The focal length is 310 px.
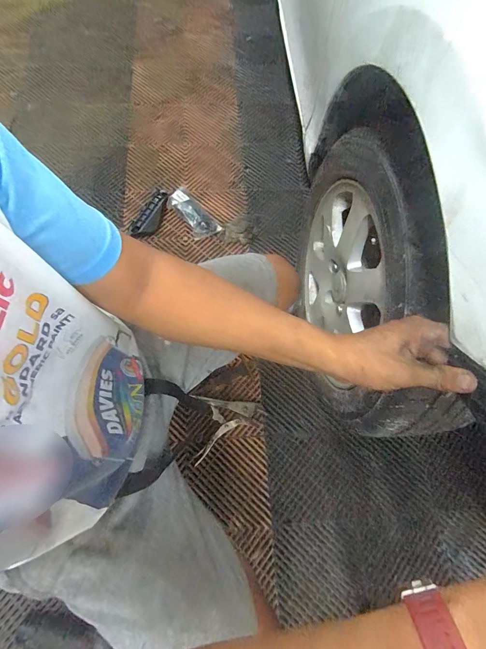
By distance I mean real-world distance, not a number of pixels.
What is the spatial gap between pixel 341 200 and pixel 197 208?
52.9 cm

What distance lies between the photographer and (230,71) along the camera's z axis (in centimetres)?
123.8

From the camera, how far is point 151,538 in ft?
1.430

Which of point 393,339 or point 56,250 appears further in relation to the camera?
point 393,339

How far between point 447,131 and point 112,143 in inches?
44.33

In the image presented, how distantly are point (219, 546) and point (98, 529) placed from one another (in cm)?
17.8

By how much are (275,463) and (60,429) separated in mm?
577

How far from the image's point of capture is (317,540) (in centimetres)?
72.0

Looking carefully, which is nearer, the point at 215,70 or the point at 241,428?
the point at 241,428

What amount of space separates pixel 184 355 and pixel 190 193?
684 mm

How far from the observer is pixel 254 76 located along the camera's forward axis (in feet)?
3.932

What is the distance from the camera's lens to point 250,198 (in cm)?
105.9

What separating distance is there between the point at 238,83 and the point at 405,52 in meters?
1.124

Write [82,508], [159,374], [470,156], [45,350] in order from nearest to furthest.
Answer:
[470,156] → [45,350] → [82,508] → [159,374]

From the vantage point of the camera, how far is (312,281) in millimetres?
822

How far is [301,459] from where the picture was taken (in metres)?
0.786

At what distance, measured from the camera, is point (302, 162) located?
1077 millimetres

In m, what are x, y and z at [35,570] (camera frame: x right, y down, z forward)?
(-0.258, 0.306, 0.388)

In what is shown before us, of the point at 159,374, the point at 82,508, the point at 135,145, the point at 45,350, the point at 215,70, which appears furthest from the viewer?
the point at 215,70

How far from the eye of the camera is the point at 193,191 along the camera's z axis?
1039mm

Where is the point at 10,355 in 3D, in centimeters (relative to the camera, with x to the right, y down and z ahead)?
(-19.2, 2.5, 25.8)

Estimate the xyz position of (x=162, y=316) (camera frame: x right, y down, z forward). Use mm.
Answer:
(-89, -9, 346)

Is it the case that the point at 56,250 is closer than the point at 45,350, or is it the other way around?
the point at 56,250
